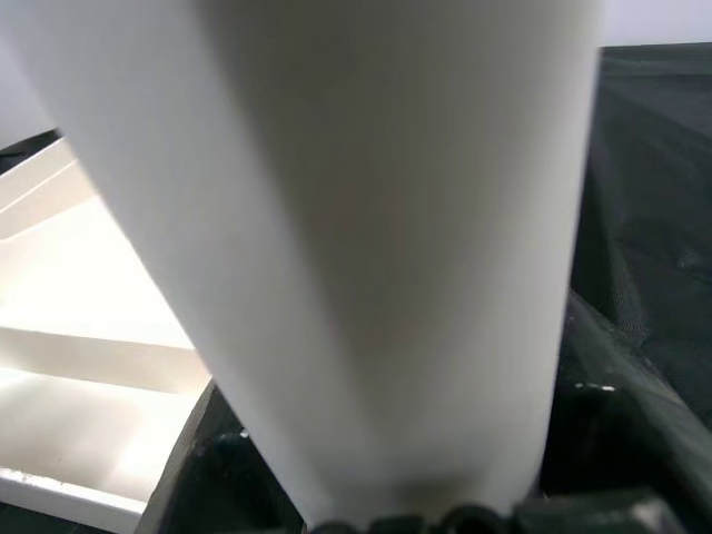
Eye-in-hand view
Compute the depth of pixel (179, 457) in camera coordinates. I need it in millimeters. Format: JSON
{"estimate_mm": 62}

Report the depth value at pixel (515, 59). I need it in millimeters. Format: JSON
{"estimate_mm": 42}

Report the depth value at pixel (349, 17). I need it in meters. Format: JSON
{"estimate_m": 0.037}

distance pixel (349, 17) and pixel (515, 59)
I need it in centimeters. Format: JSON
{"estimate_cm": 1.6}

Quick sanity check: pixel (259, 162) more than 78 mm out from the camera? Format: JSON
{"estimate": false}

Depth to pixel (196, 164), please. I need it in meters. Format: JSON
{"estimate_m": 0.044}

